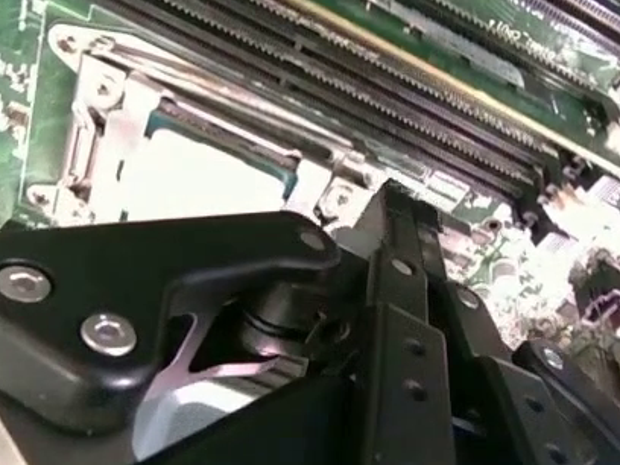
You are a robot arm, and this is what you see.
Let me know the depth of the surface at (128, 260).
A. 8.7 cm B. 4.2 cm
A
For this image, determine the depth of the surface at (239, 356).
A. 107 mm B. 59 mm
A
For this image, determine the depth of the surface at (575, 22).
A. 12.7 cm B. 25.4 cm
A
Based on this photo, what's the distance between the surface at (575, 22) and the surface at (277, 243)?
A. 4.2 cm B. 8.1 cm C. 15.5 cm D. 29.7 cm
B
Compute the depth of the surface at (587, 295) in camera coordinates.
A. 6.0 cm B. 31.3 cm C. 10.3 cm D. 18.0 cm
D
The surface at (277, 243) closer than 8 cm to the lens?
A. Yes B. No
B
